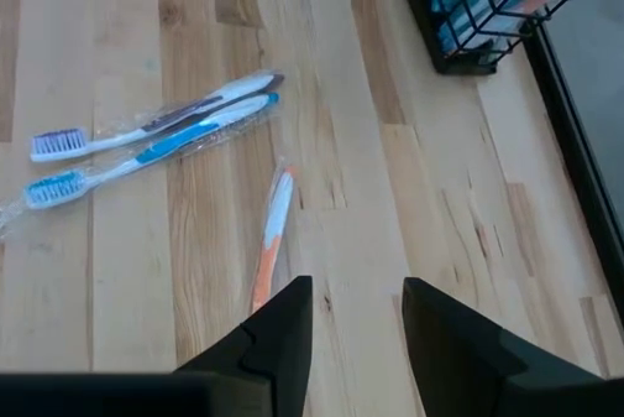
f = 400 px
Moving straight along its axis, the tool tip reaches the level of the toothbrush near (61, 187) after 12.6 cm.
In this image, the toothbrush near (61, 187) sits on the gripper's left.
